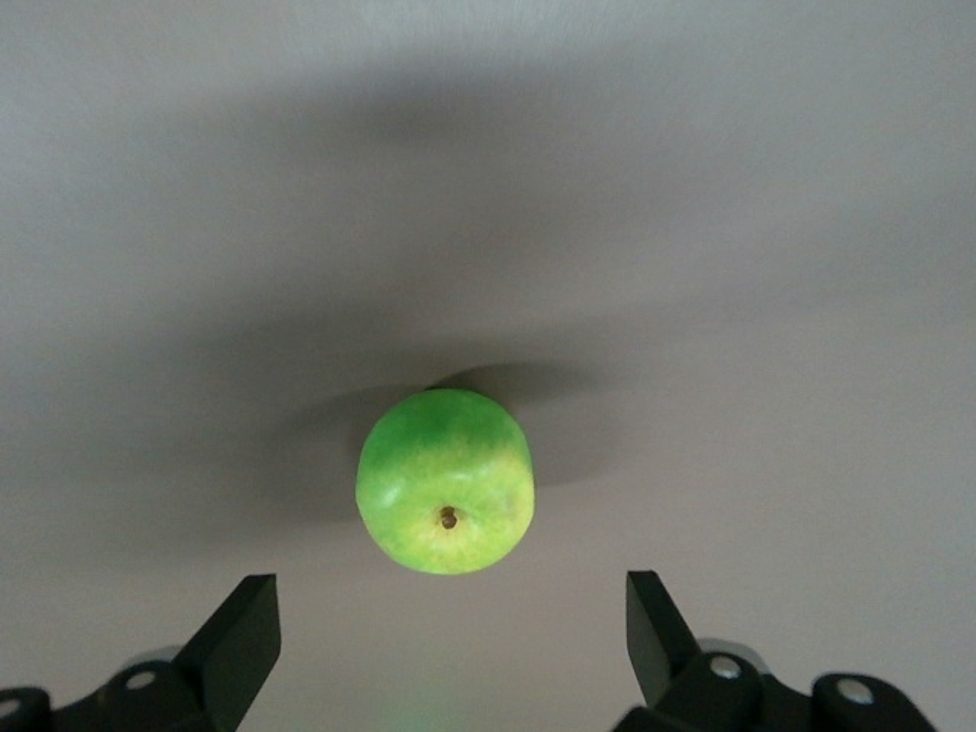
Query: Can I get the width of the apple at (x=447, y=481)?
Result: The width across the apple at (x=447, y=481) works out to 7.9 cm.
